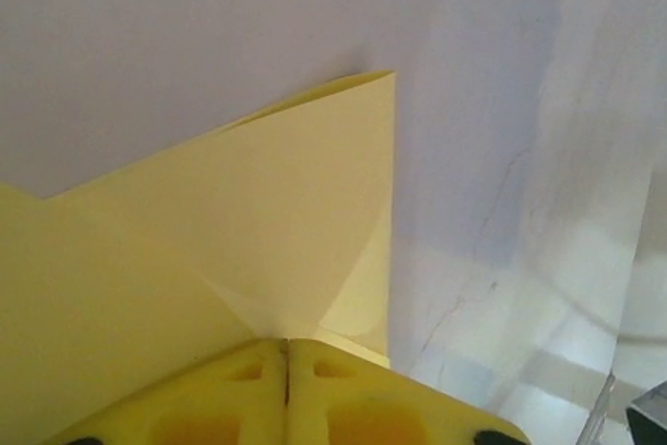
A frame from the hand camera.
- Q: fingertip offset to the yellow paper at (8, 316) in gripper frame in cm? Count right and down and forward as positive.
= -2.9, -3.1, -2.3
